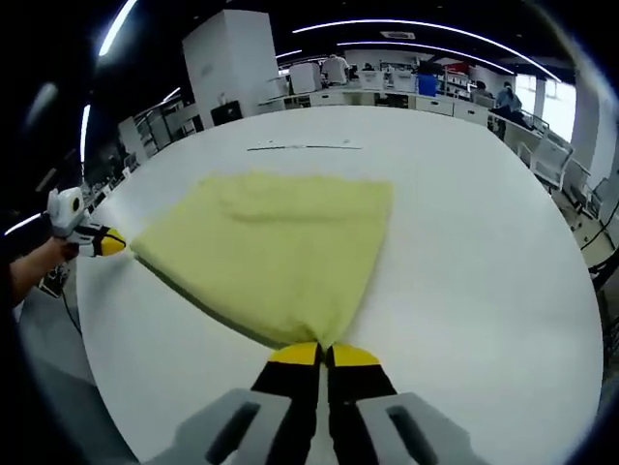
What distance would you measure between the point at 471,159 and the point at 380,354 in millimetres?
416

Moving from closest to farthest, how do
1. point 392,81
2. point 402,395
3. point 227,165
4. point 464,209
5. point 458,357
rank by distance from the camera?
point 402,395
point 458,357
point 464,209
point 227,165
point 392,81

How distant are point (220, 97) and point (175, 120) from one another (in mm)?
3701

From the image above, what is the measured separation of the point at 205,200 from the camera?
282 mm

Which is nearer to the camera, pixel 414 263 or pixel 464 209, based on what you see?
pixel 414 263

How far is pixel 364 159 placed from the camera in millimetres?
320

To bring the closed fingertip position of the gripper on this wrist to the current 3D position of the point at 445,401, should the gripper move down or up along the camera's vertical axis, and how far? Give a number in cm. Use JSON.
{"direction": "down", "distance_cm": 4.3}

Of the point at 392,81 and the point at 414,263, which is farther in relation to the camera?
the point at 392,81

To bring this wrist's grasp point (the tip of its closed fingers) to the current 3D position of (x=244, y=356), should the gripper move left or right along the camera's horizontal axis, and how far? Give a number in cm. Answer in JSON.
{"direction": "left", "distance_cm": 6.7}

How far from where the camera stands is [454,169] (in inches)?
10.91

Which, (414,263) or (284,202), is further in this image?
(284,202)

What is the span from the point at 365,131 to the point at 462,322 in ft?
1.569

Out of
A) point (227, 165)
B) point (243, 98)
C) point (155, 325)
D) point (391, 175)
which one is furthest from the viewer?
point (243, 98)

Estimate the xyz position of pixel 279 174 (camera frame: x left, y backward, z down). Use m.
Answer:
(0.067, -0.315, -0.119)

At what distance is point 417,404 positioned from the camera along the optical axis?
4.6 cm

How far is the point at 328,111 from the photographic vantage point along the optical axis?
0.700 metres

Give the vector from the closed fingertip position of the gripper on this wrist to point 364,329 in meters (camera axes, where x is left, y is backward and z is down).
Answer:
(-0.019, -0.004, 0.002)

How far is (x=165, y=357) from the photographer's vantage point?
12.3 cm

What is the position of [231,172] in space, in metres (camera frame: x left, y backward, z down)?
(0.177, -0.362, -0.149)

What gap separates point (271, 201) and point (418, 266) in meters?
0.177

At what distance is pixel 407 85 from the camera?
4.927 feet

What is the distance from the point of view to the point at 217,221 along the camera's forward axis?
0.762 feet

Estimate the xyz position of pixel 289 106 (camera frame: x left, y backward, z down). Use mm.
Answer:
(462, -2540, -2148)

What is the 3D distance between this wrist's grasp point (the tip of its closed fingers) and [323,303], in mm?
21

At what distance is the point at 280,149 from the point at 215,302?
0.373 m

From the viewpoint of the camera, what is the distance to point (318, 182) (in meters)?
0.254

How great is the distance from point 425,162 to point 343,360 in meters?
0.337
